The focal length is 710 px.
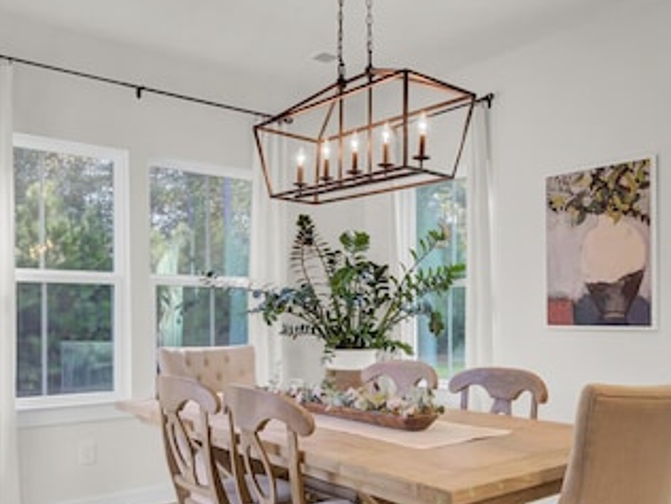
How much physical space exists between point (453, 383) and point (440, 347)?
5.43 feet

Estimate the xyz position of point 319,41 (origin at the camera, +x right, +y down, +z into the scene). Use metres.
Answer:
(-0.07, -1.25, 4.48)

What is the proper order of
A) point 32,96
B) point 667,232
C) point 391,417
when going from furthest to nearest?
point 32,96 > point 667,232 > point 391,417

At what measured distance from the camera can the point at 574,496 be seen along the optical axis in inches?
64.7

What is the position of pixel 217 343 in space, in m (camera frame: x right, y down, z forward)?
(-0.80, 0.64, 5.04)

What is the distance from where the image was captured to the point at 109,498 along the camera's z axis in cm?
441

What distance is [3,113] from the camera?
164 inches

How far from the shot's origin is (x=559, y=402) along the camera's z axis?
12.9ft

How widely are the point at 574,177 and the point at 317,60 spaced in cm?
185

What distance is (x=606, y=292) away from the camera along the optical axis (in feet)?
12.3

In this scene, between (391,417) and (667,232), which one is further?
(667,232)

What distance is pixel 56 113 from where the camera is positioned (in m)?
4.46

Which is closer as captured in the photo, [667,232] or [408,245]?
[667,232]

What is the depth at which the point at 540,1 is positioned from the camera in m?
3.78

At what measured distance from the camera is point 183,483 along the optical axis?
9.36ft

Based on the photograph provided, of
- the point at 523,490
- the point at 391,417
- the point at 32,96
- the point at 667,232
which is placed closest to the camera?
the point at 523,490

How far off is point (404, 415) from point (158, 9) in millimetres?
2739

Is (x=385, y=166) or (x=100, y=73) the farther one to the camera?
(x=100, y=73)

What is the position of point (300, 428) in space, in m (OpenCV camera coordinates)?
(-0.10, 0.51, 2.05)

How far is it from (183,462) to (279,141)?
2.93 metres

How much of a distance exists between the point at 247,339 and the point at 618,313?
8.51ft

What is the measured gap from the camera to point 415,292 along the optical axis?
4.67 m

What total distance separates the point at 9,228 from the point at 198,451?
196 centimetres
